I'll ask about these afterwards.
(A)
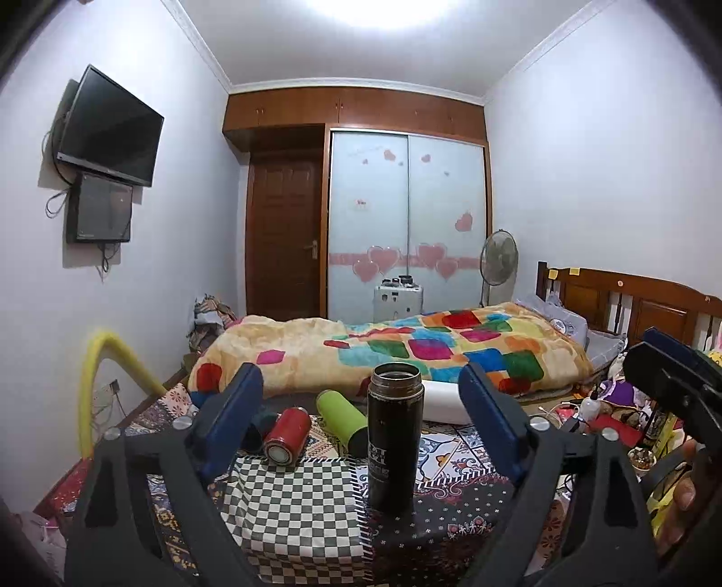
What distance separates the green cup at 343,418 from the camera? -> 0.44 m.
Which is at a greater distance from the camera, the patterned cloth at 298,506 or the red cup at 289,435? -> The red cup.
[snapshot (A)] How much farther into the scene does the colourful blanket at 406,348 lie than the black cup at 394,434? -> 0.74 m.
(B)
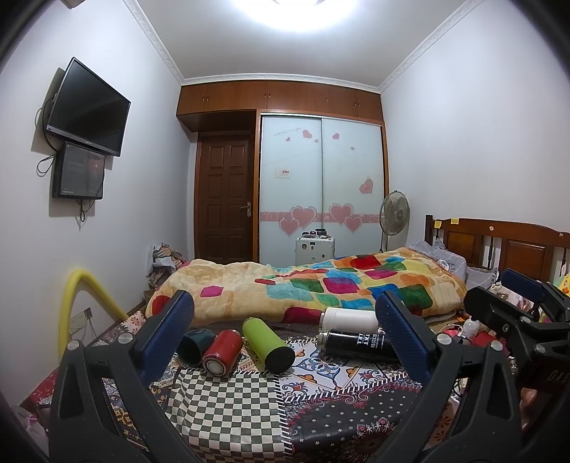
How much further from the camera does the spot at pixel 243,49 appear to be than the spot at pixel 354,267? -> 0.37 m.
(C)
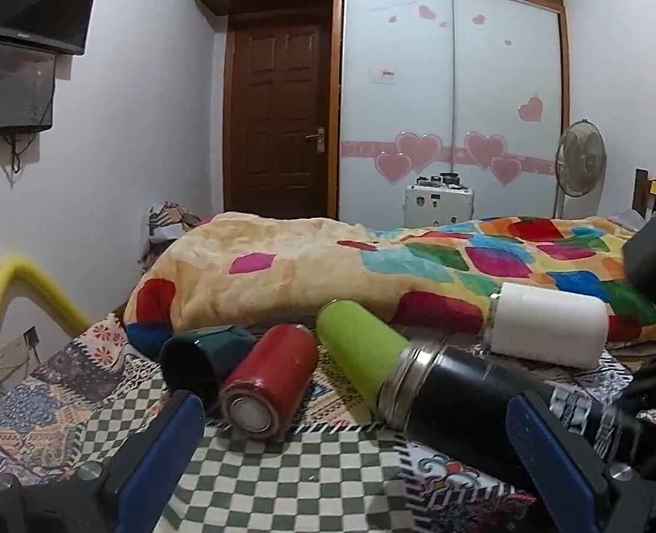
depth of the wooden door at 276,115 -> 2.68 m.
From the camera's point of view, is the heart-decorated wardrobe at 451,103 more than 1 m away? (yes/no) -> Yes.
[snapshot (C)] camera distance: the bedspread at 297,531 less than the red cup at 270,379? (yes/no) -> Yes.
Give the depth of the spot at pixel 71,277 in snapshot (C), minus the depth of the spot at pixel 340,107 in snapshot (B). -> -1.07 m.
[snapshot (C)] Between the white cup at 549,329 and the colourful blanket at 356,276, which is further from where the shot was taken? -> The colourful blanket.
